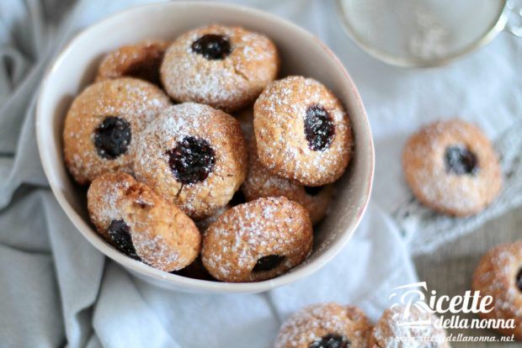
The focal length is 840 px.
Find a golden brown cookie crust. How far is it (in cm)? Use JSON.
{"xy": [220, 73], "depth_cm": 33.7}
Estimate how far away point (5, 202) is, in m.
0.369
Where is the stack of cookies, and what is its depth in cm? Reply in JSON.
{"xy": [207, 154], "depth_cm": 32.3}
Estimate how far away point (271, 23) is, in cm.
35.7
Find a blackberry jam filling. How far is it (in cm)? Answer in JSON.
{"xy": [191, 160], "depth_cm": 32.4}
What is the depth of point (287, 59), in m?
0.365
